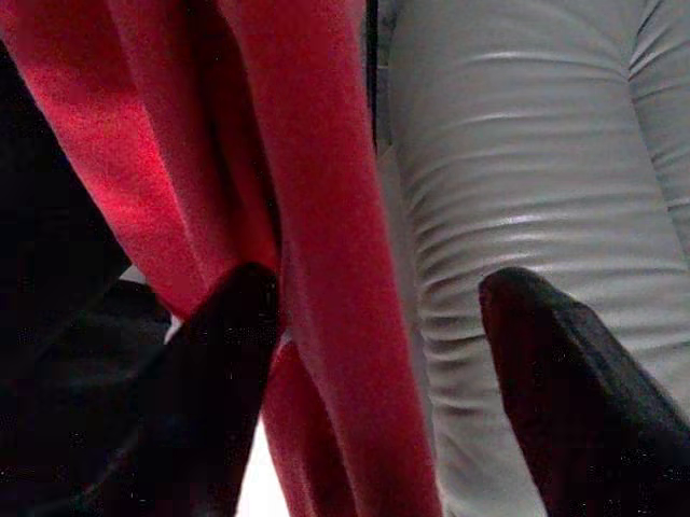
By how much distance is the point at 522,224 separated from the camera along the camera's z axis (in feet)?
0.877

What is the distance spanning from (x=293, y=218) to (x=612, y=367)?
0.170 feet

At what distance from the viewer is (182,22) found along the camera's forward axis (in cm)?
7.2

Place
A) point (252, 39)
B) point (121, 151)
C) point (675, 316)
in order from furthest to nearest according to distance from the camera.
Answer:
1. point (675, 316)
2. point (121, 151)
3. point (252, 39)

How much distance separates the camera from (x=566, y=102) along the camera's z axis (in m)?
0.292

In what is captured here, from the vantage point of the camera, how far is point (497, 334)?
0.093m

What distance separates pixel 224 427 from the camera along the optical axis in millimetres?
65

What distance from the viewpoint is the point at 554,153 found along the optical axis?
0.917ft

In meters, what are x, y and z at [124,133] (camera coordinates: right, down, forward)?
(-0.058, -0.031, 0.115)

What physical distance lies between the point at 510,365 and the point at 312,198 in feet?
0.177

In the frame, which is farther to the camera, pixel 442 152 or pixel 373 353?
pixel 442 152

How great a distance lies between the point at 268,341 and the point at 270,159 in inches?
1.54

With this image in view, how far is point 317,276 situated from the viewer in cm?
6.7

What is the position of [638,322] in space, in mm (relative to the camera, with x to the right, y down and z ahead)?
(175, 43, 256)

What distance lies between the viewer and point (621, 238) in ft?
0.872

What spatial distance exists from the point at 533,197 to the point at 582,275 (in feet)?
0.181

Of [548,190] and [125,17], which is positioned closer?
[125,17]

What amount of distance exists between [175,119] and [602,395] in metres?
0.084

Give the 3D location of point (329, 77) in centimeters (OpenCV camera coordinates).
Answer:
(-0.2, -2.5, 6.3)

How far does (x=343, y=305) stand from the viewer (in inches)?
2.66

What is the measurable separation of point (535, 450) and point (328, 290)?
49 mm

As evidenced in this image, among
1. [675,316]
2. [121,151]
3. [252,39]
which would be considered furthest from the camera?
[675,316]

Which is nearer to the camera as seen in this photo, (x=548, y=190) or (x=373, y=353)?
(x=373, y=353)
